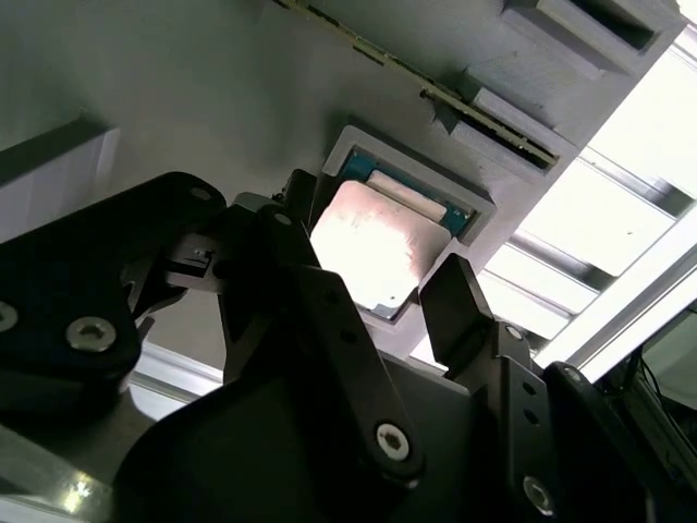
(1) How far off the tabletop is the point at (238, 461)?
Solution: 4.4 in
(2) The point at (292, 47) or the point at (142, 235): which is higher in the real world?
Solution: the point at (142, 235)
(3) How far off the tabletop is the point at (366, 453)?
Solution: 4.3 in
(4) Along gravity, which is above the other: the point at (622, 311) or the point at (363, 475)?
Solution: the point at (363, 475)
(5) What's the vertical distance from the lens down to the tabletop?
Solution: 5.8 in
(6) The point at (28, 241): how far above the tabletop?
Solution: 3.3 in
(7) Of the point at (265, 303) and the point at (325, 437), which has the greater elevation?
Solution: the point at (325, 437)
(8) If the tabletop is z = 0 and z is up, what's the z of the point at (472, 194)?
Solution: 0.6 in
